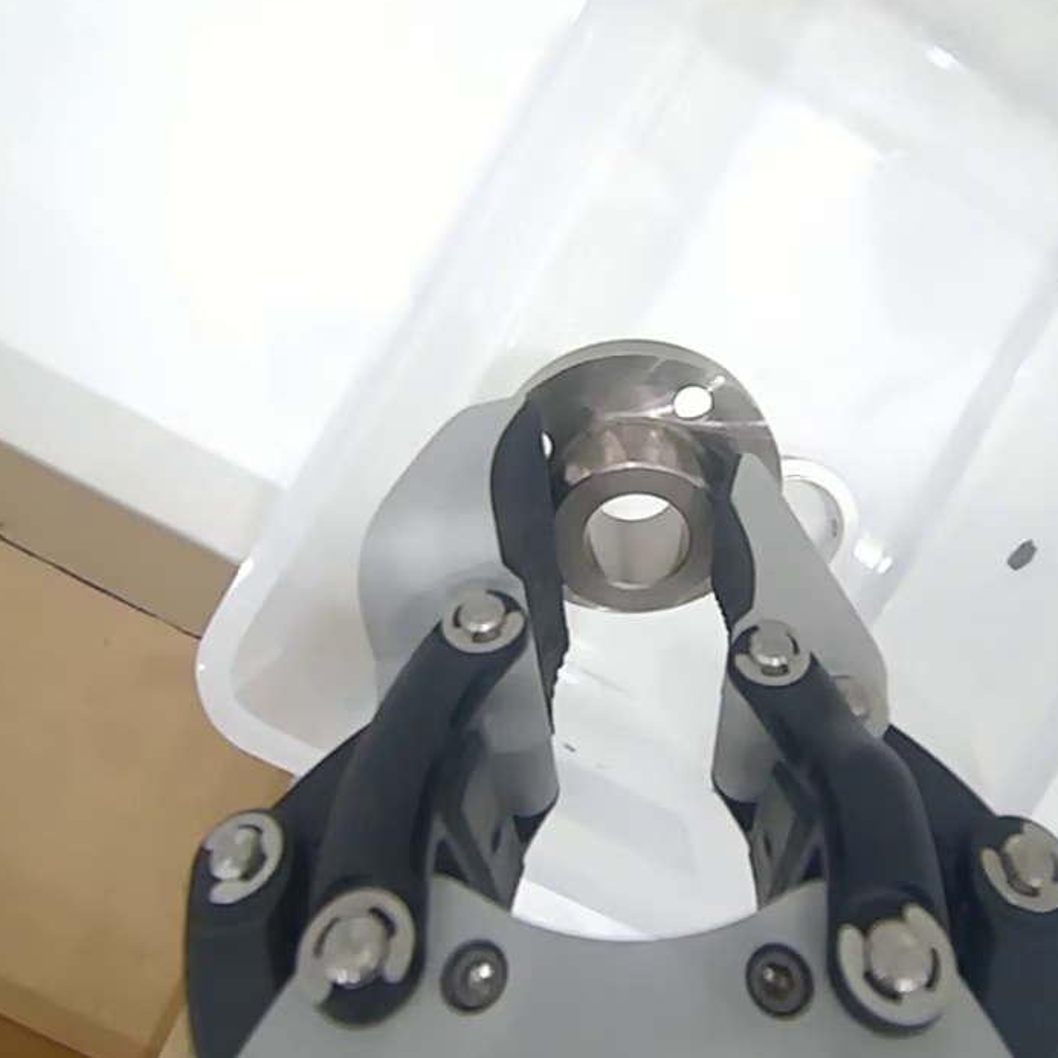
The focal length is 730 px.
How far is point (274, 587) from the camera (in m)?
0.17
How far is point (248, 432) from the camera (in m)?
0.26
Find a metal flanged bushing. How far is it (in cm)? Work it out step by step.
Position in the image: (641, 423)
Edge pixels: (638, 342), (685, 602)
Span in the image = √((685 - 638)² + (602 - 342)²) = 264 px
Physical span ≈ 5.0 cm
Depth = focal length · physical span / span in the image = 730 · 5.0 / 264 = 13.8 cm
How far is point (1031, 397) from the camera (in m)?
0.28
